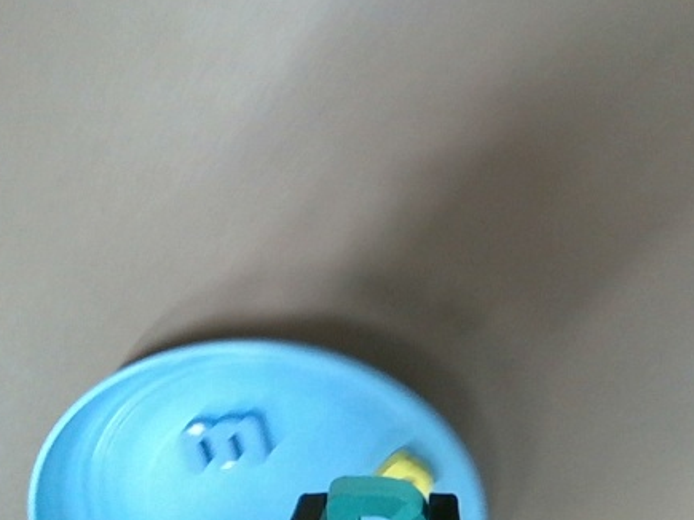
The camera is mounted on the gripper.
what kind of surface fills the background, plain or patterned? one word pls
Plain
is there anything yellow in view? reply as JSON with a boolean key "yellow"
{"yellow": true}
In this picture, how far from the camera is the surface at [316, 391]?
0.267 metres
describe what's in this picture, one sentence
A light blue round dish with a raised letter "m" sits on a plain greyish-beige surface, with a small yellow object and a teal piece flanked by black parts at the bottom edge.
